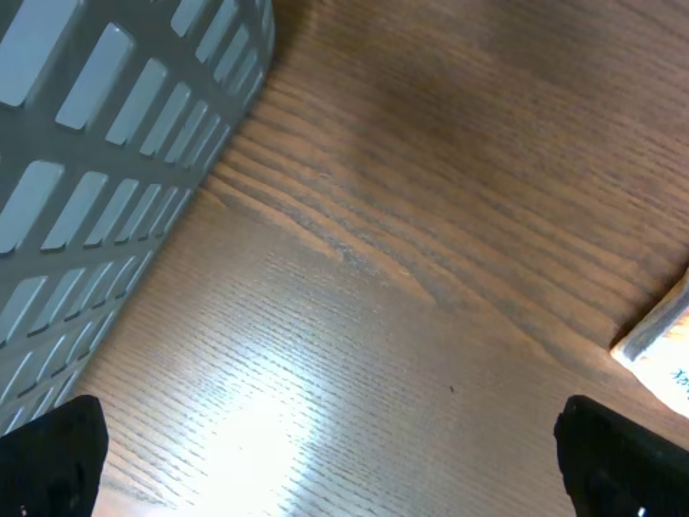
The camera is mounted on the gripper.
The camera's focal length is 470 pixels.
**Question:** How do the surface at (x=132, y=43) and the surface at (x=627, y=168) compare, which is closer to the camera?
**Answer:** The surface at (x=132, y=43)

**Question:** For this image, determine the depth of the surface at (x=599, y=297).
**Answer:** Around 26.8 cm

**Question:** i need the depth for the surface at (x=455, y=480)
**Answer:** Around 27.4 cm

**Question:** What's the camera depth reading for the surface at (x=661, y=231)?
**Answer:** Around 26.5 cm

**Question:** What's the depth of the surface at (x=408, y=33) in this frame?
**Answer:** Around 27.0 cm

